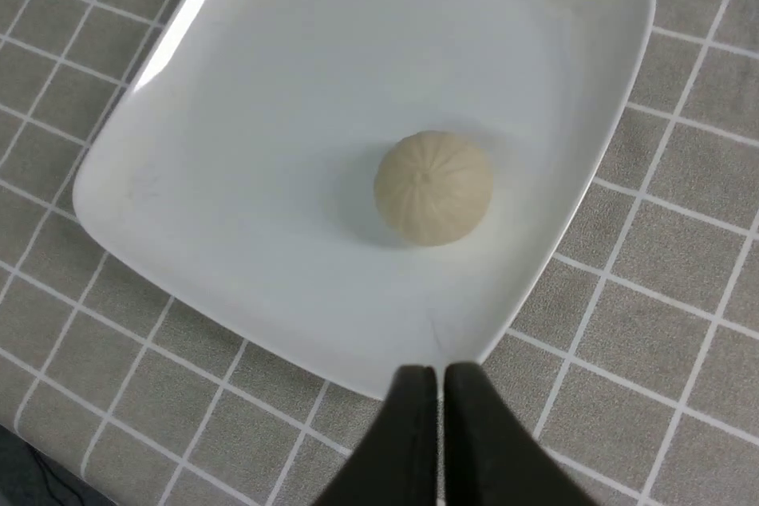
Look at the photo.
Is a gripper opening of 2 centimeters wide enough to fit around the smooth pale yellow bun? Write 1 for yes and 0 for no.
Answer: 0
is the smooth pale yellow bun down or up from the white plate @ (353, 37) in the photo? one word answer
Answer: down
